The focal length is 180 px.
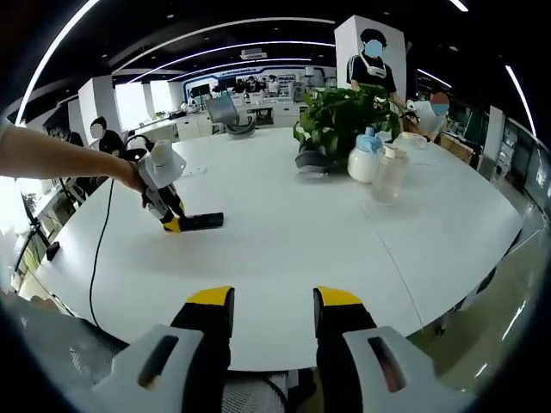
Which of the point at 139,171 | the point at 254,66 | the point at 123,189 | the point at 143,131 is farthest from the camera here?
the point at 254,66

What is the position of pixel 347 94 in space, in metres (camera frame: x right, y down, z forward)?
(0.234, -0.358, 0.465)

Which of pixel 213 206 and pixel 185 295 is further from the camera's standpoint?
pixel 213 206

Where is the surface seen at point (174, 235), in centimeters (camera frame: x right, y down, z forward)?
(-22.6, 6.5, 36.5)

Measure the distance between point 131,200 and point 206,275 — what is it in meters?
0.488

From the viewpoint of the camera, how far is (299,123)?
62.8 centimetres

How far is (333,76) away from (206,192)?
19.404 ft

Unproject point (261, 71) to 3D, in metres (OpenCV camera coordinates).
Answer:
(-0.405, -4.297, 4.625)

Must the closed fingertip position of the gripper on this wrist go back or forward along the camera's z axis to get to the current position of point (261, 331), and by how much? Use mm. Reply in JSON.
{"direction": "forward", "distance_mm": 76}

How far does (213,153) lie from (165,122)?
3050mm

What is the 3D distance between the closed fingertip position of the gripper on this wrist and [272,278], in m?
0.160

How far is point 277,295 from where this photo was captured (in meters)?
0.250

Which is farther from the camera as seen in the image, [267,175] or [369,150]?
[267,175]

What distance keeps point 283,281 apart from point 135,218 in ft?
1.513

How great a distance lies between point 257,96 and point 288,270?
3.405 metres

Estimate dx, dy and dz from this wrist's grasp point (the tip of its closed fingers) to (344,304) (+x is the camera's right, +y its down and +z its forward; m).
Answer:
(0.030, 0.001, -0.039)

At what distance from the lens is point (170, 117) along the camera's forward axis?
9.862 feet

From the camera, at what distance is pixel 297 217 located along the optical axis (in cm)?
39.4

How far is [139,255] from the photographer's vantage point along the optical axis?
0.313 m

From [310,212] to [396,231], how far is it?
0.203 metres

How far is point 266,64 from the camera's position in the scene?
14.786 ft

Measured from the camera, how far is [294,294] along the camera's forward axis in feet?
0.819

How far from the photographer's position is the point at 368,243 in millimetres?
313

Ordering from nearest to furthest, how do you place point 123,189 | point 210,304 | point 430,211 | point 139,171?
point 210,304
point 139,171
point 430,211
point 123,189

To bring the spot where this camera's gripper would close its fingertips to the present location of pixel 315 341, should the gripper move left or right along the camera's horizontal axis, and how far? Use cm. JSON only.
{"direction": "right", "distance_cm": 4.3}

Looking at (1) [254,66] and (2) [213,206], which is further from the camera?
(1) [254,66]

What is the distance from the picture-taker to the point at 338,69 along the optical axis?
96.11 inches
